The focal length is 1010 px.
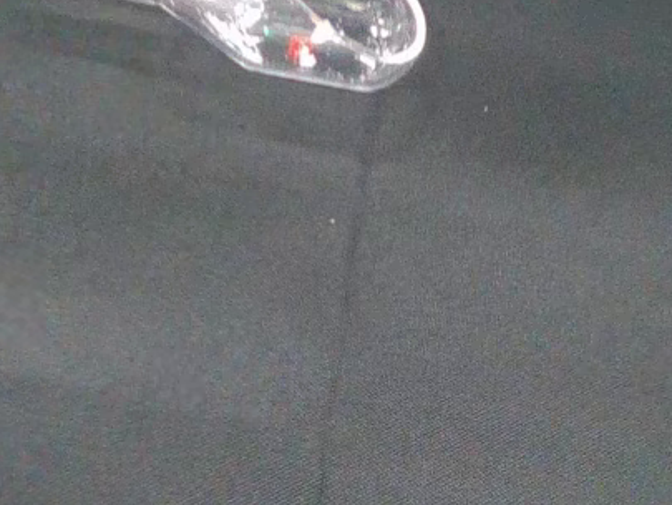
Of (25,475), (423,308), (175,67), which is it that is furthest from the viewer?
(175,67)

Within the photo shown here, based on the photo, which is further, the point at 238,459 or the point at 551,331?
the point at 551,331

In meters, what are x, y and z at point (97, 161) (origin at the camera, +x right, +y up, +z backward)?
(-0.060, 0.023, -0.259)

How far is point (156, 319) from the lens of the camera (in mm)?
242

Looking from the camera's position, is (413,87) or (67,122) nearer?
(67,122)

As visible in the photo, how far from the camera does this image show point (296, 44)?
27.8cm

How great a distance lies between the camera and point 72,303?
24.0cm

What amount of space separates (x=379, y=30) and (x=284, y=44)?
27mm

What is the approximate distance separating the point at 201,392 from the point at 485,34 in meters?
0.14

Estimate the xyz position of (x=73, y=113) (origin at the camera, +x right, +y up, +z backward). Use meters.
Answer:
(-0.068, 0.036, -0.265)

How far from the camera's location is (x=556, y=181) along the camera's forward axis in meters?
0.28

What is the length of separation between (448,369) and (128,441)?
0.253 feet

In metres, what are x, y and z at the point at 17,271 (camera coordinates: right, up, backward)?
(-0.075, -0.004, -0.242)

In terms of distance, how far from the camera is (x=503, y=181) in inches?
10.92

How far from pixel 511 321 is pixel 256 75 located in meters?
0.10

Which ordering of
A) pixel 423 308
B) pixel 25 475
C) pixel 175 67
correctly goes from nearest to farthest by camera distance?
1. pixel 25 475
2. pixel 423 308
3. pixel 175 67

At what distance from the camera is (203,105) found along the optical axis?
273mm

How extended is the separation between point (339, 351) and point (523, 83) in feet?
0.34

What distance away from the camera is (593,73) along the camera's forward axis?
30.2 cm

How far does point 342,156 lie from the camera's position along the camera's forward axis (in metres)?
0.27

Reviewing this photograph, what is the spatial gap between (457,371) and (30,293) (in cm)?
10.3

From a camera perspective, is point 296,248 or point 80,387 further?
point 296,248

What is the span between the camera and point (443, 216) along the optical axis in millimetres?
269
